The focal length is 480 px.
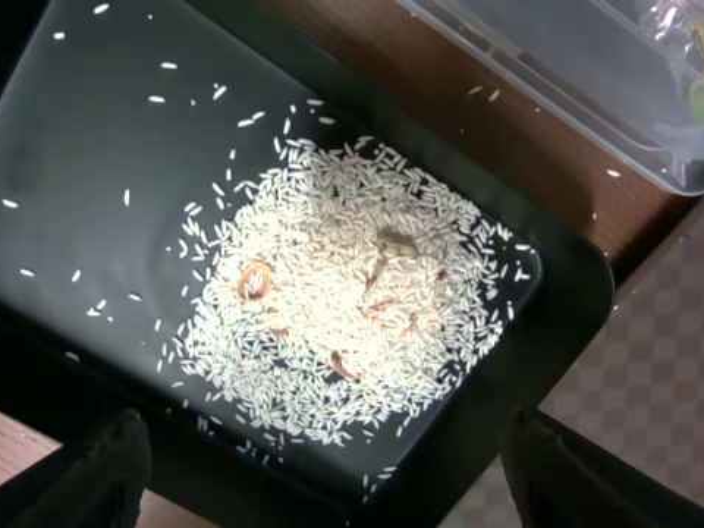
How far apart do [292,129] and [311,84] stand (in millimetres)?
20

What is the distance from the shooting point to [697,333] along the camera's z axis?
24.8cm

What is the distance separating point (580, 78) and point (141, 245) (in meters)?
0.204

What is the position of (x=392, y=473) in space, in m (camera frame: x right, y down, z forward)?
(0.021, 0.109, 0.249)

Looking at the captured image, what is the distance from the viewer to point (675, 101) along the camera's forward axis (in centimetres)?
19.5

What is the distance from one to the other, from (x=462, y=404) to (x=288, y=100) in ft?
0.544

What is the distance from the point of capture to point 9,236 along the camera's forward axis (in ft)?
0.668

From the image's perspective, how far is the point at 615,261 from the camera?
238 millimetres

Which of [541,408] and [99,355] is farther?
[541,408]

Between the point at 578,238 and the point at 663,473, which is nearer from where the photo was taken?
the point at 578,238

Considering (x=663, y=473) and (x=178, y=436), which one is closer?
(x=178, y=436)

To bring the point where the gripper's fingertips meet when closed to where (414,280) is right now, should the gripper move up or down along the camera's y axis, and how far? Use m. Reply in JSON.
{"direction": "up", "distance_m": 0.026}

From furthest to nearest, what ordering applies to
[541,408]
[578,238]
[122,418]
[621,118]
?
[541,408]
[621,118]
[578,238]
[122,418]

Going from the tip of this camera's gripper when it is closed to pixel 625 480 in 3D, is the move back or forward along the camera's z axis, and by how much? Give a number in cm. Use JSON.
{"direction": "back", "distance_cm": 2.9}

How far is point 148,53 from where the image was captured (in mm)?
194

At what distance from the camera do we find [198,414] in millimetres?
231

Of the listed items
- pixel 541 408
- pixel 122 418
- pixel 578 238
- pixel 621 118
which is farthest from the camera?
pixel 541 408

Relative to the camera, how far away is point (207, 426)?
232 mm

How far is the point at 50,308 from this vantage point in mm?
212

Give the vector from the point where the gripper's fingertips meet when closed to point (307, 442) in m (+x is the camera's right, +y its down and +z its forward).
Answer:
(-0.016, 0.057, 0.145)

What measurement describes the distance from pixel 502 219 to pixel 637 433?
14.1cm

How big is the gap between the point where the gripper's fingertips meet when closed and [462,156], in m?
0.126

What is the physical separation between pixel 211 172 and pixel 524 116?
0.466 feet

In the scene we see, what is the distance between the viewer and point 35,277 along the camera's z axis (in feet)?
0.684

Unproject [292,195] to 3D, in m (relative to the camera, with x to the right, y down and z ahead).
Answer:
(-0.027, -0.030, 0.211)

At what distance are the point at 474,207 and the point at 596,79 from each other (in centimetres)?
7.1

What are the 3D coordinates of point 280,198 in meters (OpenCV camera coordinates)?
(-0.032, -0.029, 0.211)
